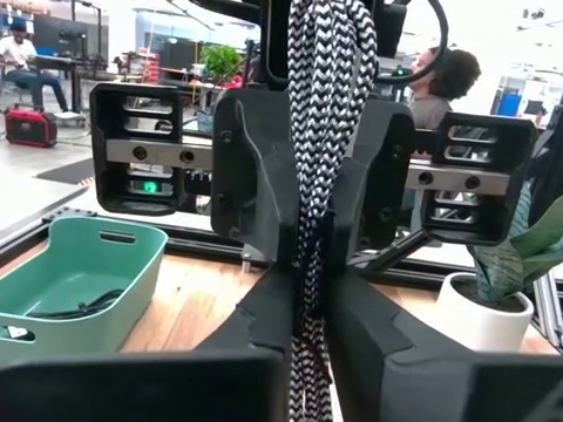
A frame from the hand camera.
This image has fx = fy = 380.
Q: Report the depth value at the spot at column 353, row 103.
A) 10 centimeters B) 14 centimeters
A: A
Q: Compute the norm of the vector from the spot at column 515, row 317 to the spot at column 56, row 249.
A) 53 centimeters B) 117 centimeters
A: A
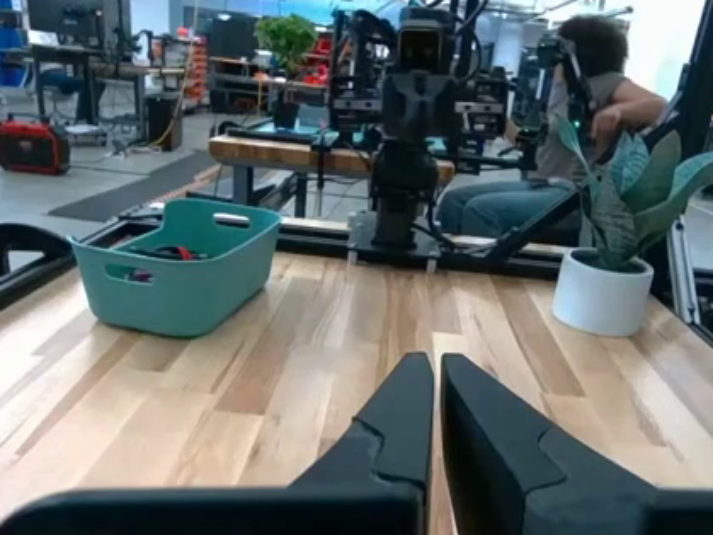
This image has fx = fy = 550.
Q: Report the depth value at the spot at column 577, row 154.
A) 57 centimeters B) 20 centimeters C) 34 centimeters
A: A
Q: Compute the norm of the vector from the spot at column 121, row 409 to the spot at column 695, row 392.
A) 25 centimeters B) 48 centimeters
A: B
